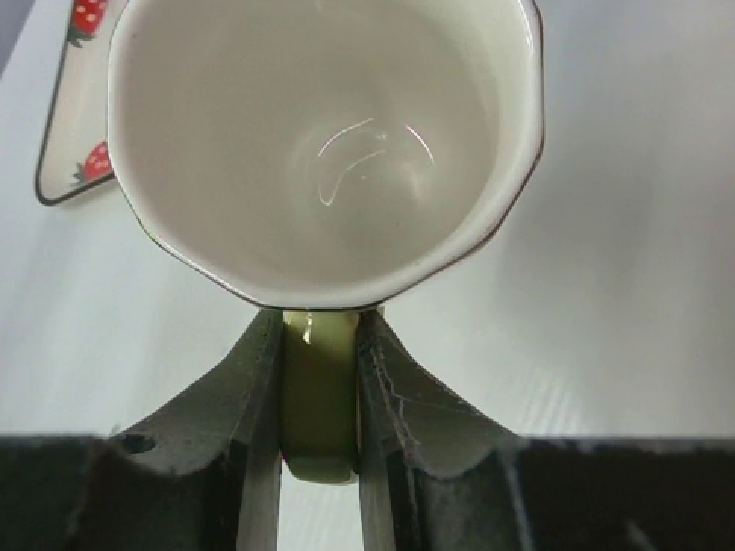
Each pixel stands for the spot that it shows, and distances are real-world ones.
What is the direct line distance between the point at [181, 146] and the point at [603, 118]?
about 205mm
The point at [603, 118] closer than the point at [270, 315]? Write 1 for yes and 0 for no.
0
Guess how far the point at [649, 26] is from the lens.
about 278mm
